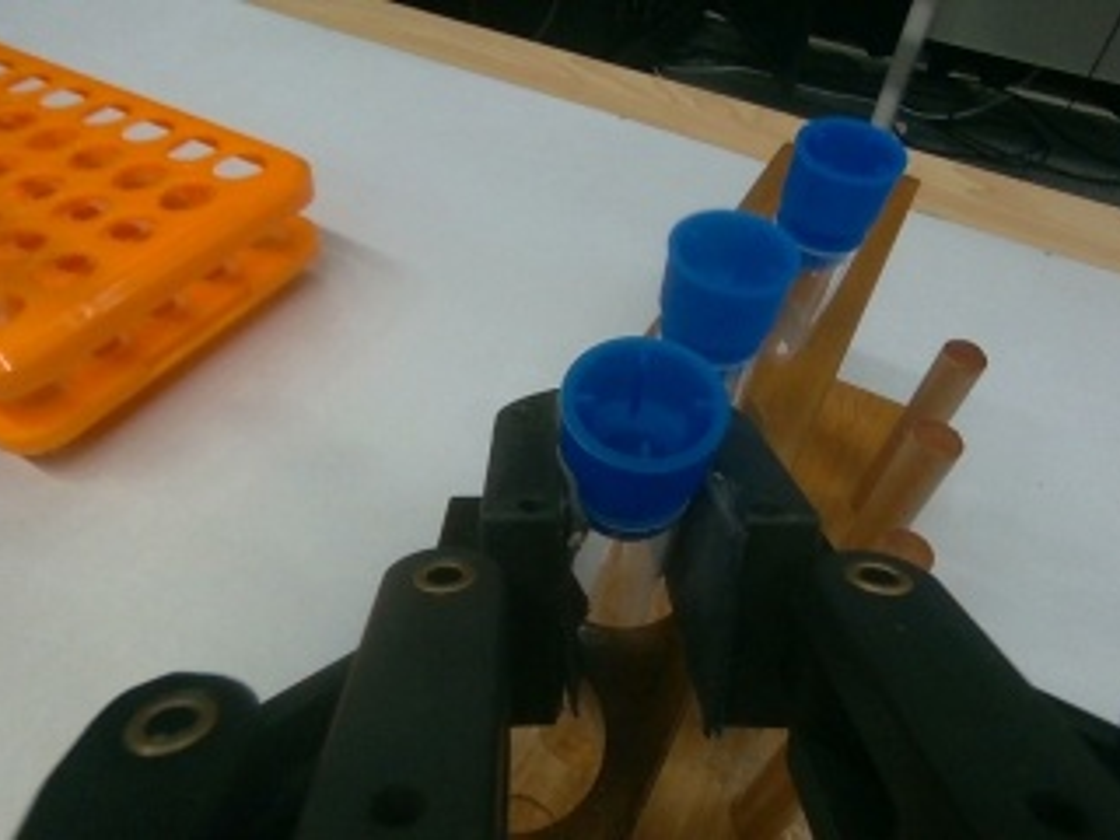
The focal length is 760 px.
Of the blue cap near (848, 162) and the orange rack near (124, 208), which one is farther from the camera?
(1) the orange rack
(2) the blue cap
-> (1) the orange rack
